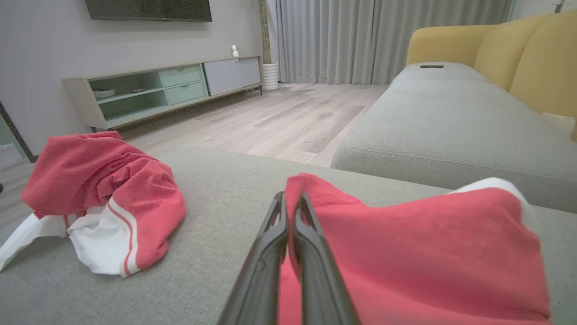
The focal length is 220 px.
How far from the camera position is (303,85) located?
353.3 cm

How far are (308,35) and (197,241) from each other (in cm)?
391.9

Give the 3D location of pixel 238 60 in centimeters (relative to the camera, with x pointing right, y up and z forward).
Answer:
(-58.0, 137.7, 252.5)

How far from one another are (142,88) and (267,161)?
1978 mm

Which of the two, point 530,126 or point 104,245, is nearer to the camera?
point 104,245

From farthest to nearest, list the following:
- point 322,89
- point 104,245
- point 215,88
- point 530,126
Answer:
point 322,89
point 215,88
point 530,126
point 104,245

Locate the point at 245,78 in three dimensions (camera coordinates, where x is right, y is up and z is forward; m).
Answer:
(-0.528, 1.237, 2.688)

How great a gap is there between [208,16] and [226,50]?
45.1 centimetres

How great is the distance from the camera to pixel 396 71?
3.10m

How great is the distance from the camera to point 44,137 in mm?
1499

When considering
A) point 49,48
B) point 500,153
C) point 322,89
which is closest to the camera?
point 500,153

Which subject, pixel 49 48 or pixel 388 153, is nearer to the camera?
pixel 388 153

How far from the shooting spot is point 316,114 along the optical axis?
2.06 meters

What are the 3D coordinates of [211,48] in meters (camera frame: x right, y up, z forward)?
(-0.913, 1.561, 2.596)

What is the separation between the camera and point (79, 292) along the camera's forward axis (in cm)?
20.2

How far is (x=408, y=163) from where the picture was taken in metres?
0.49

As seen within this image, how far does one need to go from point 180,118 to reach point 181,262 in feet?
7.86

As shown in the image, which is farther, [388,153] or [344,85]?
[344,85]

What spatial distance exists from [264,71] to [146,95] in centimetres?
169.1

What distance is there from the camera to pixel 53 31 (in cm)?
141.0

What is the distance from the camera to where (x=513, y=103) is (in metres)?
0.72

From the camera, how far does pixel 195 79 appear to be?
6.956 feet

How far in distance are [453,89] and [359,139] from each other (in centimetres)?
65.9
